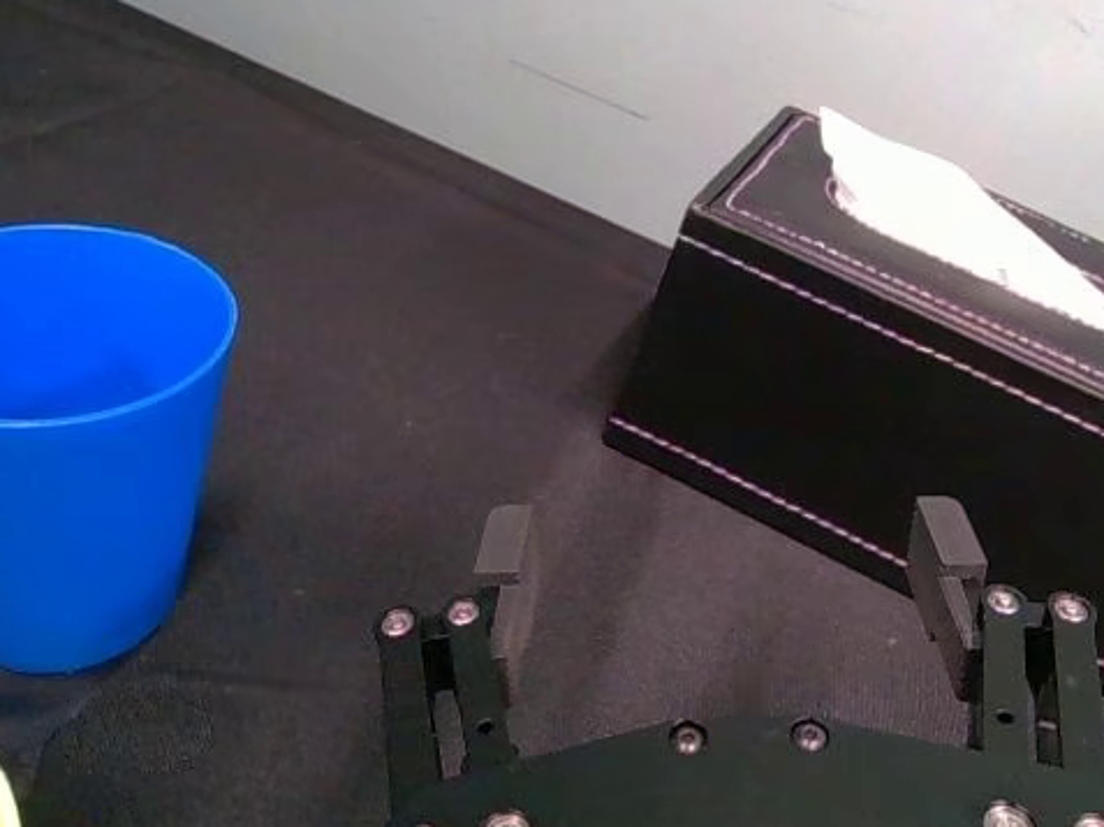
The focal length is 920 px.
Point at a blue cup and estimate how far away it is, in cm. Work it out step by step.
Position in the image: (72, 344)
Opposite edges: (77, 225), (77, 668)
Size in pixels = 668 - 225 = 443 px
True size ≈ 9.5 cm
Distance = focal length * true size / size in pixels = 920 * 9.5 / 443 = 19.7 cm
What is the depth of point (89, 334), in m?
0.209
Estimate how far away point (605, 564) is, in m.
0.269
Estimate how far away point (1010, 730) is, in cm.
13.9
